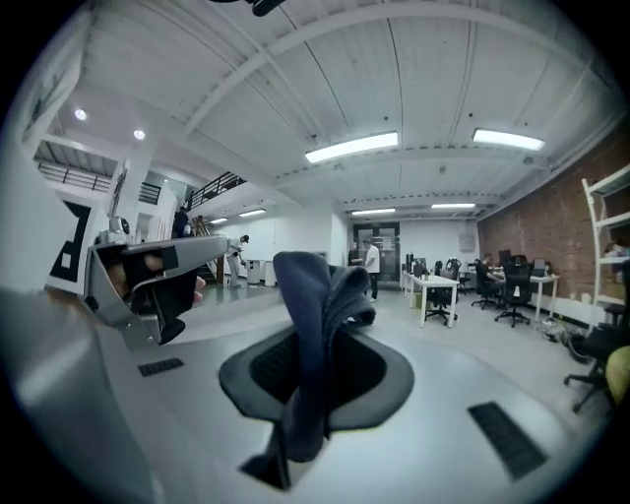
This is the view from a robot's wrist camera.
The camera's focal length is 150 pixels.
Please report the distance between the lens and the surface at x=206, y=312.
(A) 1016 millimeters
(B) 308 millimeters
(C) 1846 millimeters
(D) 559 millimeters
C

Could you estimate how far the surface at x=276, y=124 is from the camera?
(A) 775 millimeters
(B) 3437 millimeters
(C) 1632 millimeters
C

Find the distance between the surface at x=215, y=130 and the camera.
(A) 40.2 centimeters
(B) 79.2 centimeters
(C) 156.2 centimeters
C

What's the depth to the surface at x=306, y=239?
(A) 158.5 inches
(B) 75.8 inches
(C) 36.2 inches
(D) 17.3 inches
A

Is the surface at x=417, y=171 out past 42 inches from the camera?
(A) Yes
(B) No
A

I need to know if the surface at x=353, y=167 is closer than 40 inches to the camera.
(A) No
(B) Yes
A

